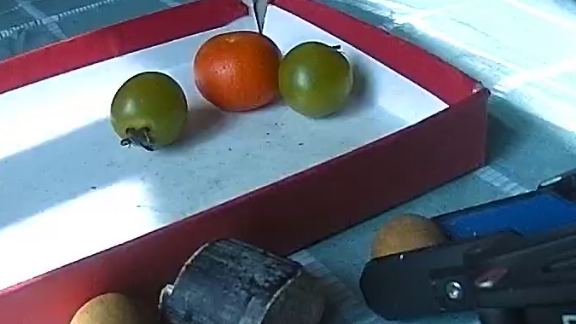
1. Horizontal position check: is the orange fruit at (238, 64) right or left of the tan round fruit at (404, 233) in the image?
Left
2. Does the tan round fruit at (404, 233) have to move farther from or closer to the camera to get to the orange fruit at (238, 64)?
Farther
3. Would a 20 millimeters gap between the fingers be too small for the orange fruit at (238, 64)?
Yes
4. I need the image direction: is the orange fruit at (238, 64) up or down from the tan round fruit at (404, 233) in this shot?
Up
